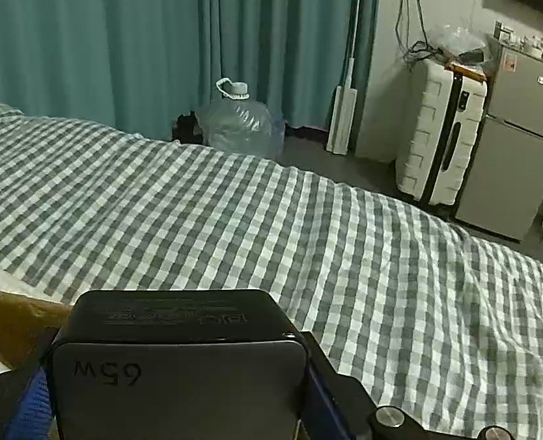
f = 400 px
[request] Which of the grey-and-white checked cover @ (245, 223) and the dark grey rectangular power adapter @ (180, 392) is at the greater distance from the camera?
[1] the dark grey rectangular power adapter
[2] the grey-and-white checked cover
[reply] [2] the grey-and-white checked cover
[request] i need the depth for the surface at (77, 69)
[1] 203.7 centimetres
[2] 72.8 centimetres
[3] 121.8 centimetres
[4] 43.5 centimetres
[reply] [3] 121.8 centimetres
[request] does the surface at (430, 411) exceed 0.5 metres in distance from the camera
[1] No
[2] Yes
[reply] [1] No
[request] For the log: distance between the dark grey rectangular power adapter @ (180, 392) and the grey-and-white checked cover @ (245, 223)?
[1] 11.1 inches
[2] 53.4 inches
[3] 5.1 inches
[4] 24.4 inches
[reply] [1] 11.1 inches
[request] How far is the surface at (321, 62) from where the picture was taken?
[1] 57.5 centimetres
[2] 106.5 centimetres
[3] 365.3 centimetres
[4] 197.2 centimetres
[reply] [4] 197.2 centimetres
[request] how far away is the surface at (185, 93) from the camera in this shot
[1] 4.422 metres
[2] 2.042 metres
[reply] [2] 2.042 metres
